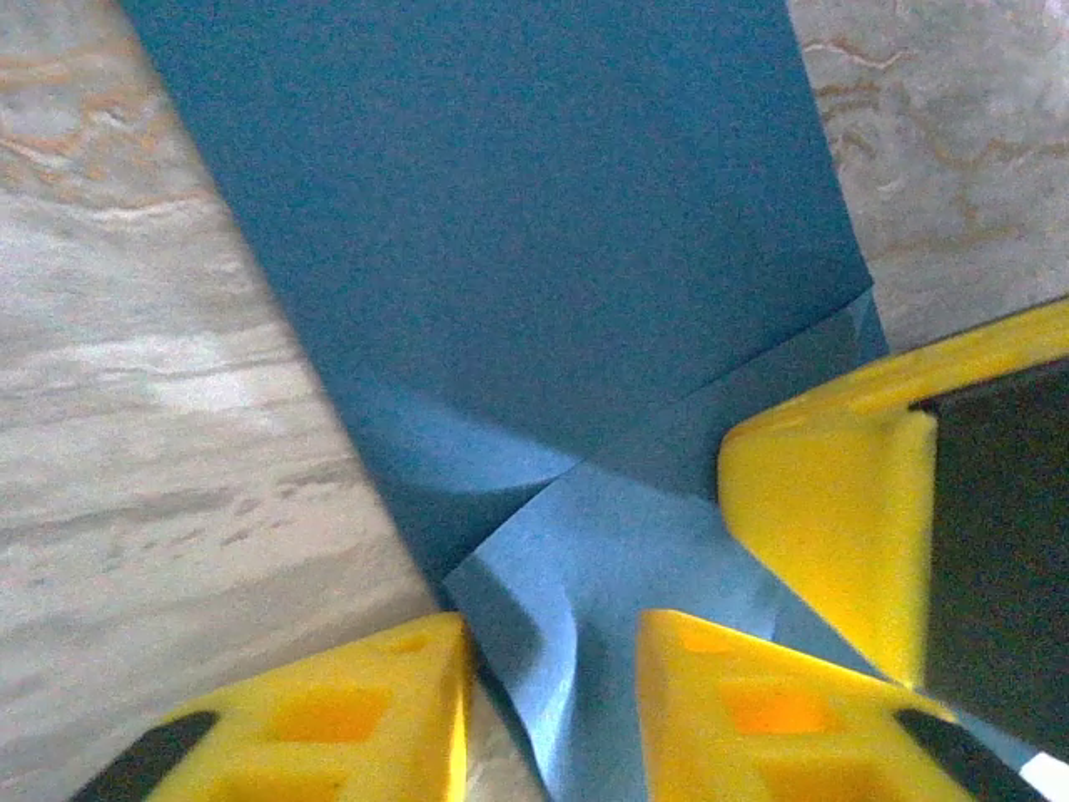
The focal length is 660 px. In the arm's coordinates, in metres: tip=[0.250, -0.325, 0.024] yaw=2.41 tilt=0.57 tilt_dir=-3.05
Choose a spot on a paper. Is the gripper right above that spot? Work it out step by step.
Paper: pixel (535, 219)
Where the gripper would land: (533, 630)
Gap right in the image ≈ 0.000 m
Gap up in the image ≈ 0.062 m
Image right, in the arm's axes = (cos(yaw), sin(yaw)) = (cos(2.41), sin(2.41)) = (-0.744, 0.668)
Image up, in the arm's axes = (-sin(yaw), cos(yaw)) = (-0.668, -0.744)
Move = gap right × image right + gap up × image up = 0.000 × (-0.744, 0.668) + 0.062 × (-0.668, -0.744) = (-0.041, -0.046) m
New position = tip + move = (0.250, -0.325) + (-0.041, -0.046) = (0.209, -0.371) m
Length of the move = √((-0.041)² + (-0.046)²) = 0.062 m
Lined up (within 0.02 m)? 0.062 ≥ 0.02, so no
